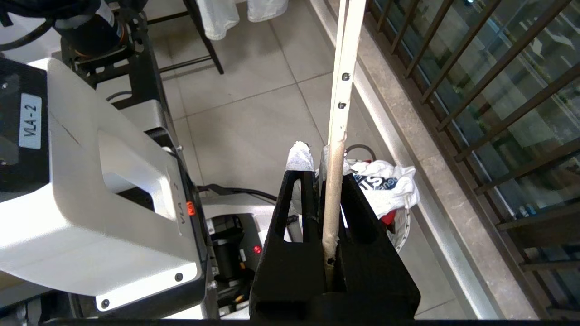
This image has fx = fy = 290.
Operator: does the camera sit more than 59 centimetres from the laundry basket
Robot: yes
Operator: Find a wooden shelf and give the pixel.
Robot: wooden shelf not visible
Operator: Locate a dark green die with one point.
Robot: no dark green die in view
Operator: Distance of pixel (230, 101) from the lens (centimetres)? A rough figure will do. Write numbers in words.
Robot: one hundred fifty-five centimetres
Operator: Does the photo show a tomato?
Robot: no
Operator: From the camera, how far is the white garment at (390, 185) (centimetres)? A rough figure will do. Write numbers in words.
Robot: eighty-eight centimetres
